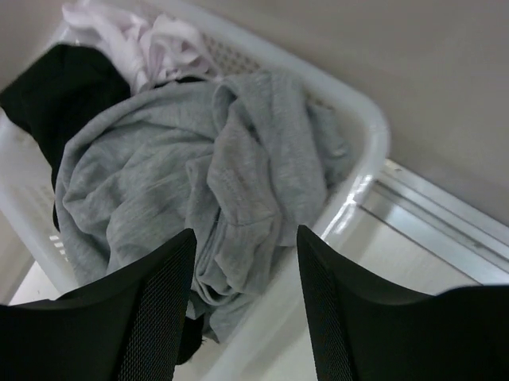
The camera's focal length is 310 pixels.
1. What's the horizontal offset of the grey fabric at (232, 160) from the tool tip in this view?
0.9 centimeters left
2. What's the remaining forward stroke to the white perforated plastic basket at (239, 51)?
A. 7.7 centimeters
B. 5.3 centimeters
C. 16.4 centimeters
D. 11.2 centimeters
C
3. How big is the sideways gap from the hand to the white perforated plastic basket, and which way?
0.7 centimeters left
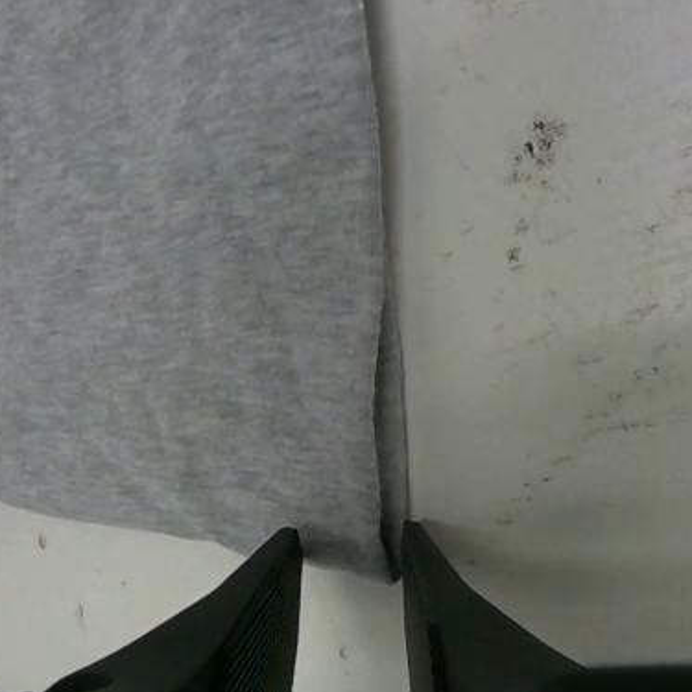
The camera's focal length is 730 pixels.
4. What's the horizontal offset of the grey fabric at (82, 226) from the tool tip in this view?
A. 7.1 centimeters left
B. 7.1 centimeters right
A
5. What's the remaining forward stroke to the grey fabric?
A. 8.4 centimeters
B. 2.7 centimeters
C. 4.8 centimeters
A
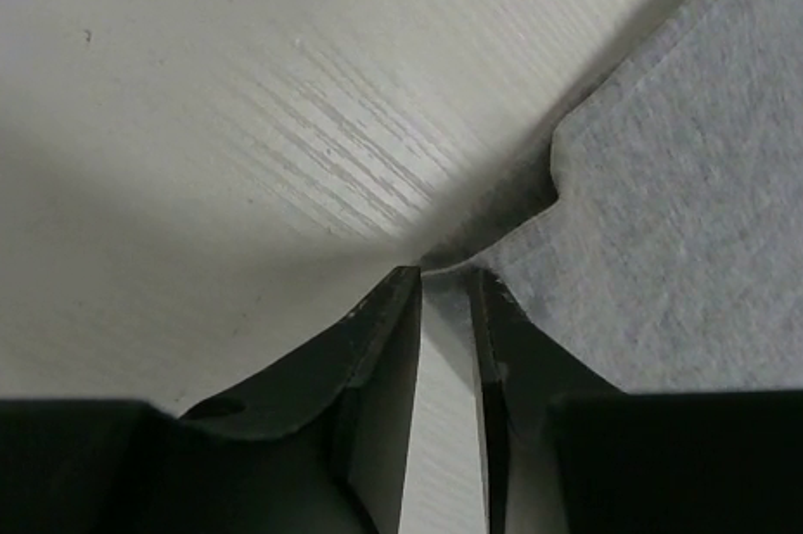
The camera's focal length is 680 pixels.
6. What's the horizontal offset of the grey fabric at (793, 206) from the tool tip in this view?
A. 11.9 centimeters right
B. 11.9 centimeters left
A
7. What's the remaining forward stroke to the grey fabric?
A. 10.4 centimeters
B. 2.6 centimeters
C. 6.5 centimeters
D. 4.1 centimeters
C
